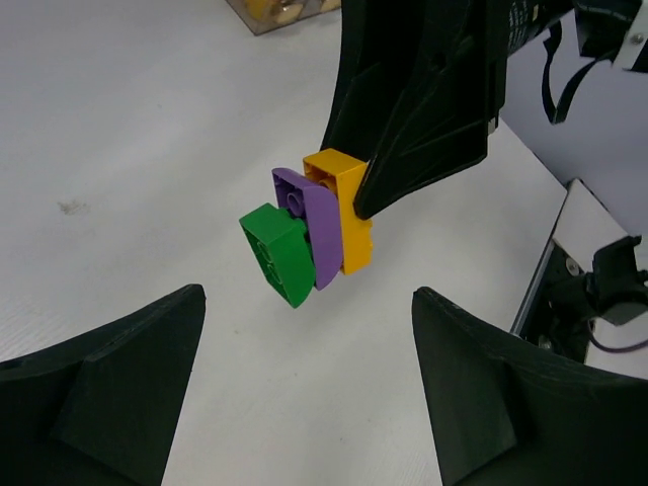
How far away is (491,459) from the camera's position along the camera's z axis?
8.0cm

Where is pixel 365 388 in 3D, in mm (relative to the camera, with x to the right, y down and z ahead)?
(45, 139, 396)

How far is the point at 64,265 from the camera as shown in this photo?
316 mm

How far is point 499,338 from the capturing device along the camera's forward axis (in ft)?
0.309

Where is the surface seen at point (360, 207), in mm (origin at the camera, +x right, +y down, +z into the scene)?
(21, -21, 200)

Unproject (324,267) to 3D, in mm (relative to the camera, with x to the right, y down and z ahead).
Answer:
(2, 10, 209)

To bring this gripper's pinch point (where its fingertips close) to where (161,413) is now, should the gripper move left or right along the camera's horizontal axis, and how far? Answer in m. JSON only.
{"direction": "left", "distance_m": 0.039}

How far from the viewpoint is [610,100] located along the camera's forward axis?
629 mm

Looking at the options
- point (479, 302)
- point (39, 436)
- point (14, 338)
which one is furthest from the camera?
point (479, 302)

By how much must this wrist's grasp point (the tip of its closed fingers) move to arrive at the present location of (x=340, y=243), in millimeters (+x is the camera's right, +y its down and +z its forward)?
(16, -20, 60)

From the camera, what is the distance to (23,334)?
289 millimetres

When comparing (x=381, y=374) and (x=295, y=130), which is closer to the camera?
(x=381, y=374)

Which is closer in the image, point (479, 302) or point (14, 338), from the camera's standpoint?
point (14, 338)

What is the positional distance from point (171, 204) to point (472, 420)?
13.53 inches

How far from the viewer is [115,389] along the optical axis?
0.282ft

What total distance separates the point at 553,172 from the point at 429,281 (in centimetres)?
44.7

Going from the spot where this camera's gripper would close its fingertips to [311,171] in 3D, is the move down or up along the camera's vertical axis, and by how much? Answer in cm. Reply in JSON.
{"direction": "up", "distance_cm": 5.8}

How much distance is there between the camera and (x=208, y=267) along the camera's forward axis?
1.209 ft

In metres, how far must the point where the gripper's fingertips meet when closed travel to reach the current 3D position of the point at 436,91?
0.114

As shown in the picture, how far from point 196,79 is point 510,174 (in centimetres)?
49.7

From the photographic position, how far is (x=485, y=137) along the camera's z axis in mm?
209

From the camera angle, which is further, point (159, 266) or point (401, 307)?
point (401, 307)

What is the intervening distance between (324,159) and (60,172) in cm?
26.5

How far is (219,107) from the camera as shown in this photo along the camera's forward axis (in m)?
0.436

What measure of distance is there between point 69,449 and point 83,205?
0.320 m

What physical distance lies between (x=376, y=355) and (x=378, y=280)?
0.084m

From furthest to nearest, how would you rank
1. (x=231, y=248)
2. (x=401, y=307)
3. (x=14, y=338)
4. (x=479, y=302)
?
(x=479, y=302) → (x=401, y=307) → (x=231, y=248) → (x=14, y=338)
